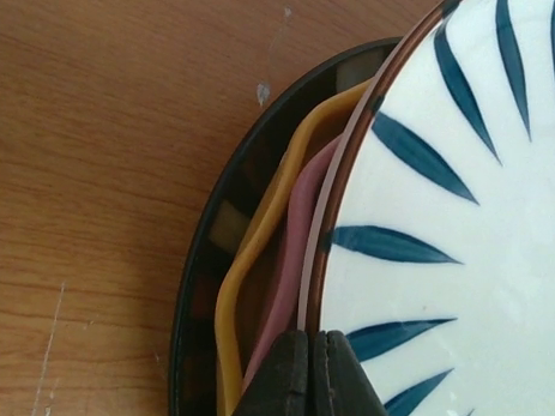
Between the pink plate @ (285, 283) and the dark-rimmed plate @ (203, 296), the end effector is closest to the pink plate.
